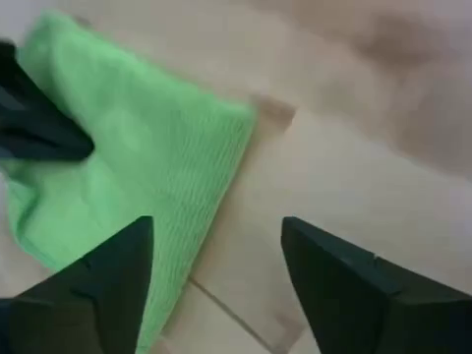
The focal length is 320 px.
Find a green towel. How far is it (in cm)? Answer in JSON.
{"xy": [170, 133], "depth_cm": 15.5}
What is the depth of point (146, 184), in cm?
16.3
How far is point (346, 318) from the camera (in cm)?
7.0
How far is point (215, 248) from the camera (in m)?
0.144
